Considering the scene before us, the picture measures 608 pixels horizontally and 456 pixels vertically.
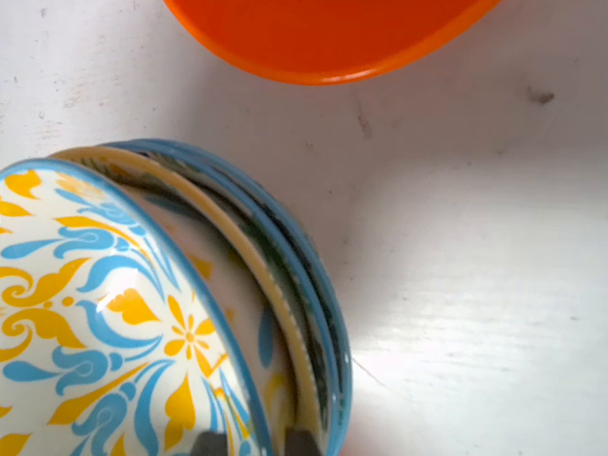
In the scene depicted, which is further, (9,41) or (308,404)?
(9,41)

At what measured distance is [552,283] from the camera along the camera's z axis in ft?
0.51

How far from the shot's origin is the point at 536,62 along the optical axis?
142 millimetres

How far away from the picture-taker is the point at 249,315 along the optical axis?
0.302 feet

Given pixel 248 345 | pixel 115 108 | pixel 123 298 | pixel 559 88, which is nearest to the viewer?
pixel 248 345

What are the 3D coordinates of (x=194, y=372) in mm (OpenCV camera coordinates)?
(-39, 46, 161)

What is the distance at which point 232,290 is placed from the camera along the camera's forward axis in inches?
3.61

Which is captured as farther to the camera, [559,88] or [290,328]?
[559,88]

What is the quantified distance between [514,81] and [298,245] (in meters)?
0.08

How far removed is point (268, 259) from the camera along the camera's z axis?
0.10 metres

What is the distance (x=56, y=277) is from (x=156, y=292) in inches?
1.33

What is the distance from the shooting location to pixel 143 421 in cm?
16.3

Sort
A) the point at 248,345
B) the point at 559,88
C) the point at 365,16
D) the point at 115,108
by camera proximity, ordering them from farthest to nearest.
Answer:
the point at 115,108
the point at 559,88
the point at 365,16
the point at 248,345

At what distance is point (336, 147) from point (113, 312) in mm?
98

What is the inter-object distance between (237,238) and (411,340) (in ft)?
0.34

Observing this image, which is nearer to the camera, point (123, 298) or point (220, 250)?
point (220, 250)

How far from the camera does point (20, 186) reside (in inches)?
4.40

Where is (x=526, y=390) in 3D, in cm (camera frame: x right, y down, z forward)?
(7.3, 5.0, 16.9)

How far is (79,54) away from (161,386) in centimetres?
14.7

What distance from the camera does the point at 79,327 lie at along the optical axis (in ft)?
0.52

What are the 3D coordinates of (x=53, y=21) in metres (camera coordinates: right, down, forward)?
(-0.122, -0.094, 0.206)

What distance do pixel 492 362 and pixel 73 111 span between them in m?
0.21

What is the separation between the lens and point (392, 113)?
0.525ft
